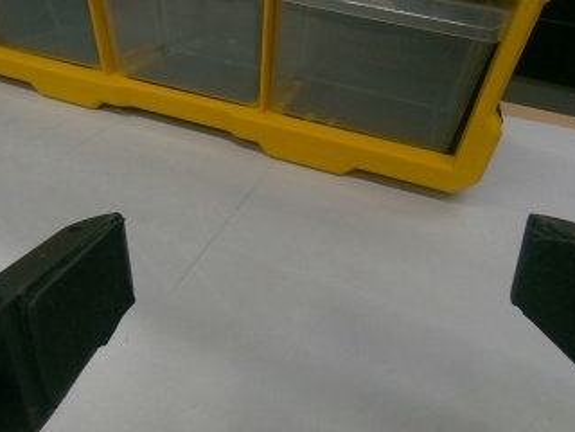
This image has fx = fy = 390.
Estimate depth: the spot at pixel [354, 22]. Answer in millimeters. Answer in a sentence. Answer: The range from the camera to the spot at pixel [354, 22] is 202 millimeters.
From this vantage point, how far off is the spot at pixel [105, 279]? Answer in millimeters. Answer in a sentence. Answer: The range from the camera to the spot at pixel [105, 279] is 78 millimeters.
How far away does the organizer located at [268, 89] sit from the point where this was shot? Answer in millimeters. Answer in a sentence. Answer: Measured from the camera, the organizer located at [268, 89] is 241 millimeters away.
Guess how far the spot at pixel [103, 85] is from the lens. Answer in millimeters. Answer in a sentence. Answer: Along the camera's viewing axis, the spot at pixel [103, 85] is 273 millimeters out.
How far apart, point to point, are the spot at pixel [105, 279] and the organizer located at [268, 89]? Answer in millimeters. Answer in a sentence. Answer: From the spot at pixel [105, 279] to the organizer located at [268, 89] it is 189 millimeters.
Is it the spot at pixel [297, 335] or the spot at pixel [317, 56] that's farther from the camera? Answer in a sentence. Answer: Comparing the spot at pixel [317, 56] and the spot at pixel [297, 335], the more distant object is the spot at pixel [317, 56].
